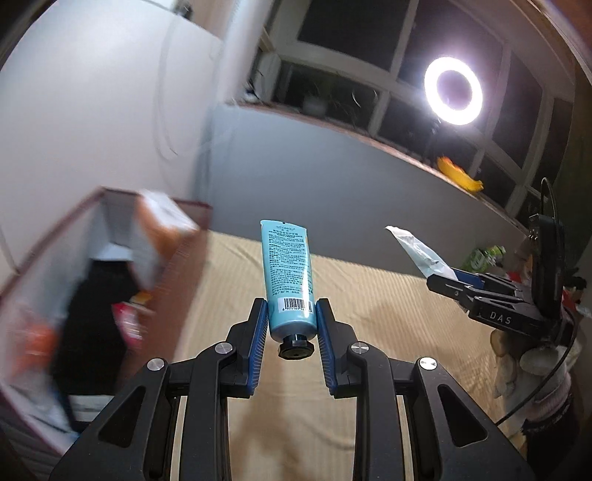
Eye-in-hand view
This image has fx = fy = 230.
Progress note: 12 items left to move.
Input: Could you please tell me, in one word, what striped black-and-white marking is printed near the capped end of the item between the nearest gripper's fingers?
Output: Barcode
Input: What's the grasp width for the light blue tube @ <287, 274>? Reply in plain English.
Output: The light blue tube @ <287, 274>: about 2.7 centimeters.
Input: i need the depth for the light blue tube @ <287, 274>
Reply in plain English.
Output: The light blue tube @ <287, 274> sits about 13.1 centimeters away.
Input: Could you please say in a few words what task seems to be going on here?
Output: Picking up and moving items with grippers
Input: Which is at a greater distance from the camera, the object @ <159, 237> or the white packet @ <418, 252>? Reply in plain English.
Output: The white packet, I'd say.
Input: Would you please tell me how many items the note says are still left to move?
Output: 12 items
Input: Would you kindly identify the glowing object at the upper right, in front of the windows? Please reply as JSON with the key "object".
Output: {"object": "ring light"}
